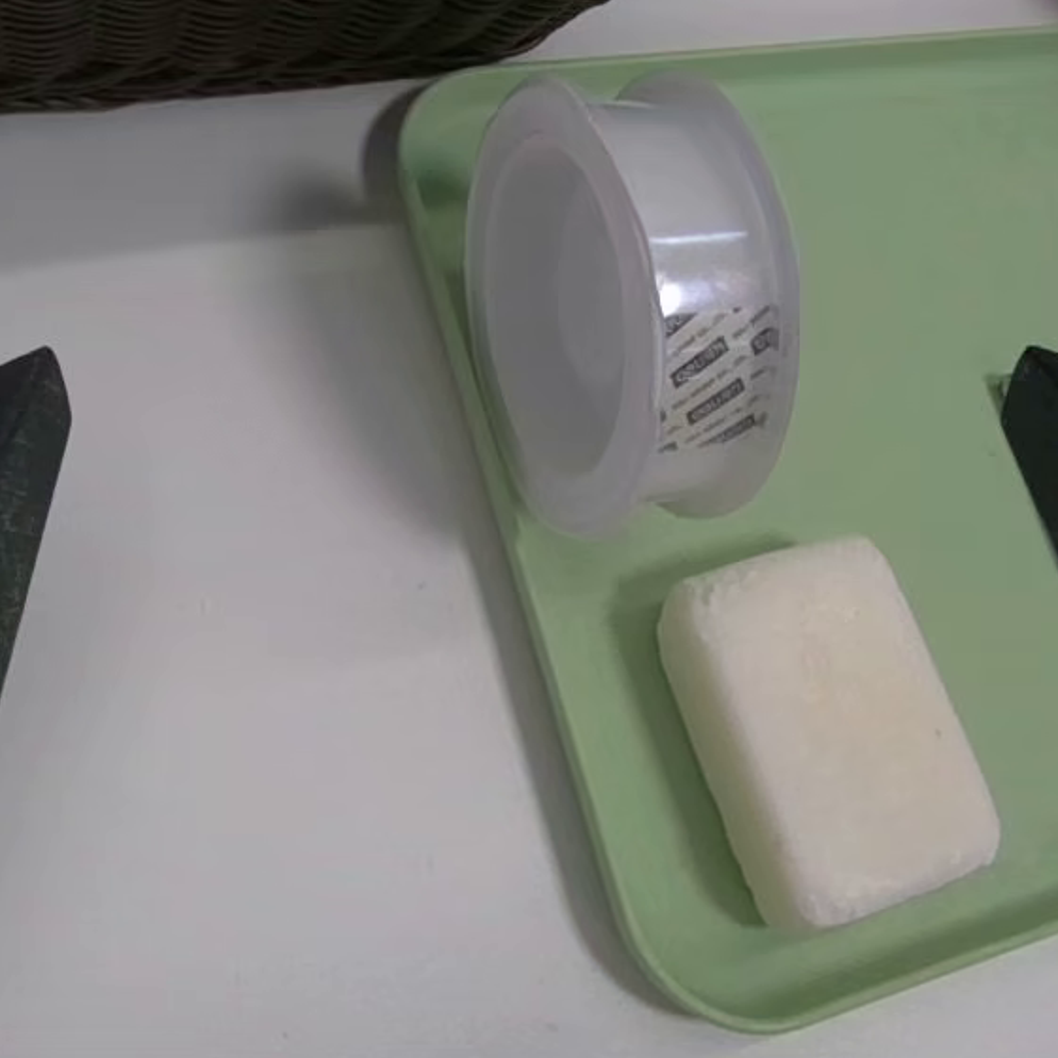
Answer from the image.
<question>To tow the white soap bar further from the centre of the photo, which side of it should the rope be tied to, left or right?</question>
<answer>right</answer>
<question>For a person standing where the camera is and facing the same way, which hand, left or right, is farther from the white soap bar?</question>
<answer>left</answer>
